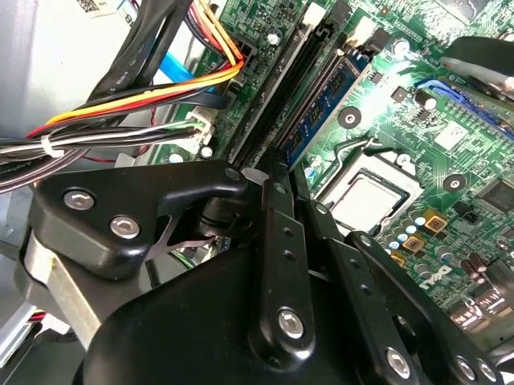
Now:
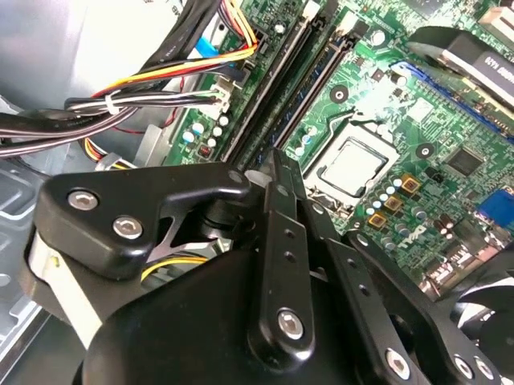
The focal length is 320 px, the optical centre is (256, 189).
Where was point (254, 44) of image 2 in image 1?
[239, 61]
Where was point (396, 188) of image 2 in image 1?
[417, 226]
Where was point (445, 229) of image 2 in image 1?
[476, 274]
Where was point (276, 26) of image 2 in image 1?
[269, 36]
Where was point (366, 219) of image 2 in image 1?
hidden
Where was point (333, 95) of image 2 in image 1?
[342, 118]
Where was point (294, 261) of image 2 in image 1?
on the gripper
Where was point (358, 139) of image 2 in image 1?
[373, 171]
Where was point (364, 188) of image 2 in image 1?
[379, 226]
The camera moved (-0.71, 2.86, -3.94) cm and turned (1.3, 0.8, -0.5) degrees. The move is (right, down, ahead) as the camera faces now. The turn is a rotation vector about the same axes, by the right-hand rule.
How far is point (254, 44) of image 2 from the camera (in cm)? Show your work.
Match in image 1: (239, 61)
Lens distortion: small
Corrected for the turn = (239, 61) rotated by (-1.3, -0.8, 0.5) degrees = (236, 69)
Parallax in y = 69 - 44 = 25 px
Pixels from centre = 69 - 189 = -120 px
Depth = (focal length × move down - pixels from centre × move ahead) / parallax = (320 × 2.86 - (-120) × (-3.94)) / 25 = (915.2 - 472.8) / 25 = 442.4 / 25 = 17.7 cm
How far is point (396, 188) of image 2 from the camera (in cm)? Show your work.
Match in image 1: (417, 226)
Lens distortion: small
Corrected for the turn = (417, 226) rotated by (-1.3, -0.8, 0.5) degrees = (412, 234)
Parallax in y = 234 - 188 = 46 px
Pixels from centre = 234 - 189 = 45 px
Depth = (focal length × move down - pixels from centre × move ahead) / parallax = (320 × 2.86 - 45 × (-3.94)) / 46 = (915.2 - (-177.3)) / 46 = 1092.5 / 46 = 23.8 cm
